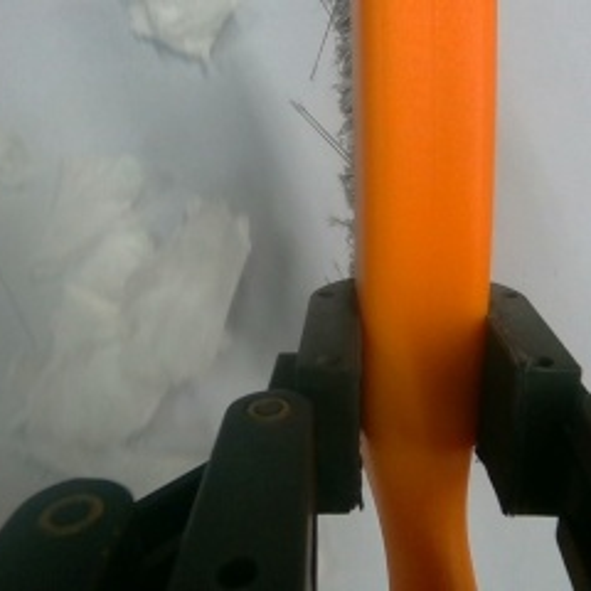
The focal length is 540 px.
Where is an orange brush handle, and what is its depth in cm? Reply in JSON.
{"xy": [422, 40], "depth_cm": 7.9}
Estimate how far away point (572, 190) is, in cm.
25.0
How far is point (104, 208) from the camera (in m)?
0.186
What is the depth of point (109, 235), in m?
0.184
